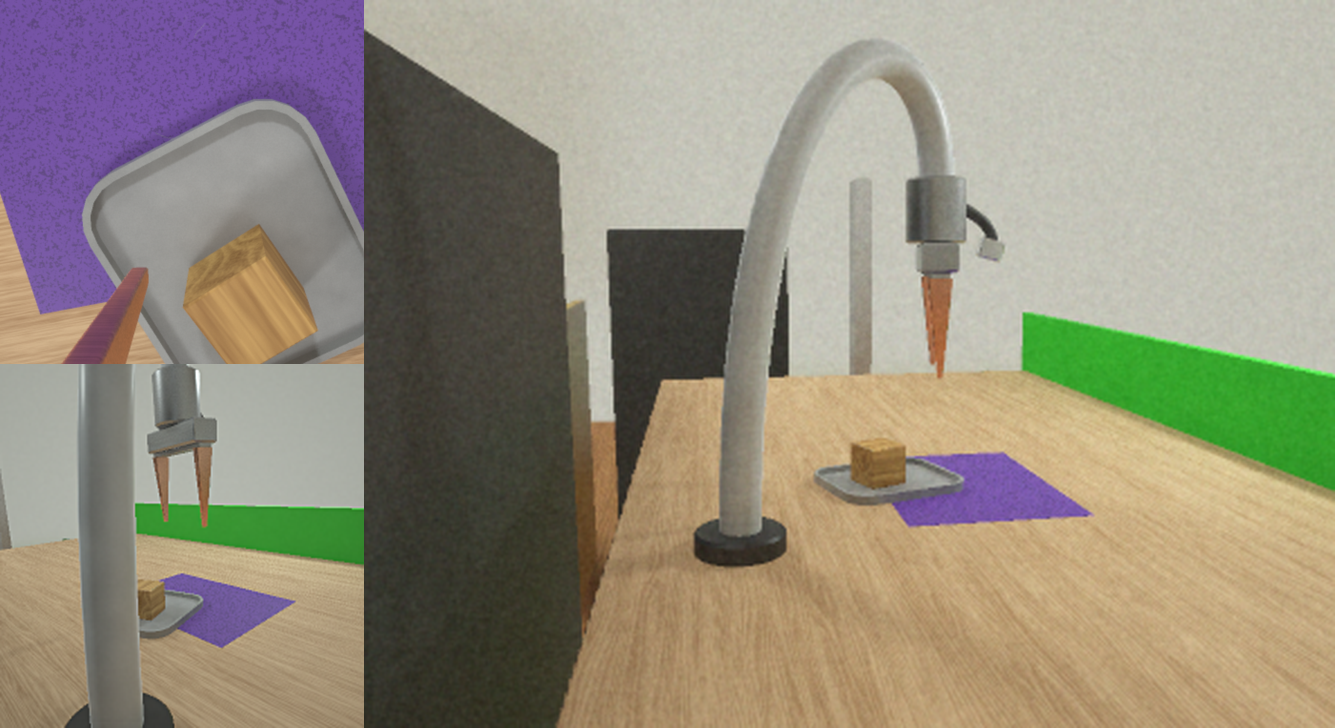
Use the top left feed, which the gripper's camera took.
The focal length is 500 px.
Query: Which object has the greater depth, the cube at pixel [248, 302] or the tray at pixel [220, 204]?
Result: The tray.
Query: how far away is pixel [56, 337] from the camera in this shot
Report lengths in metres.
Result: About 0.316 m.
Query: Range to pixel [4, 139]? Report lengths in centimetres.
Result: About 28.6 cm.
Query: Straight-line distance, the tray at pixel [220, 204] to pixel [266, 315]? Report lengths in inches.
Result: About 2.7 in.
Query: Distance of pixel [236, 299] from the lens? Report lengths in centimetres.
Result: About 24.3 cm.
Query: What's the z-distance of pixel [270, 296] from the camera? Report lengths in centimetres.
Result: About 24.1 cm.
